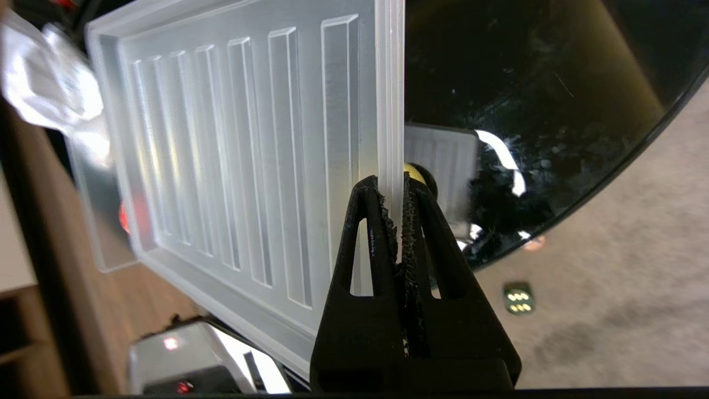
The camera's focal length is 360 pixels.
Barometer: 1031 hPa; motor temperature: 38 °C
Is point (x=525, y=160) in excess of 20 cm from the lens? yep
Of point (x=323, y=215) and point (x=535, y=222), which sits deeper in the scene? point (x=535, y=222)
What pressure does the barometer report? 1031 hPa
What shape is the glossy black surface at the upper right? Round, with a curved edge
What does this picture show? A black two-fingered gripper is holding the edge of a translucent, ridged plastic lid or tray near a shiny black round surface, with a small dark die on the surface to the right.
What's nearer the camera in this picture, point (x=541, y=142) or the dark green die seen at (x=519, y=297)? point (x=541, y=142)
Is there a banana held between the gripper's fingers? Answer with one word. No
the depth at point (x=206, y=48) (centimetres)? 21.8
